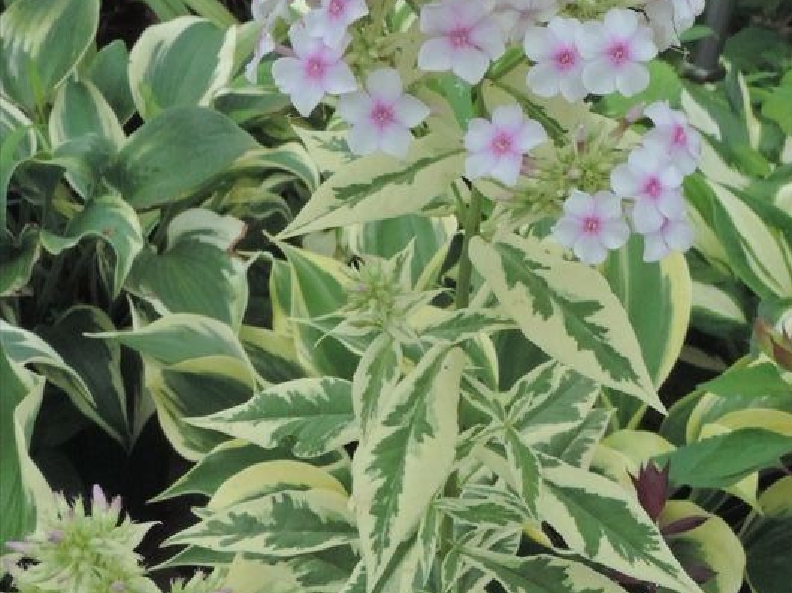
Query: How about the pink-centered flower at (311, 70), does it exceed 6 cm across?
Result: no
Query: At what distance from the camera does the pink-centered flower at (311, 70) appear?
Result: 39.9 in
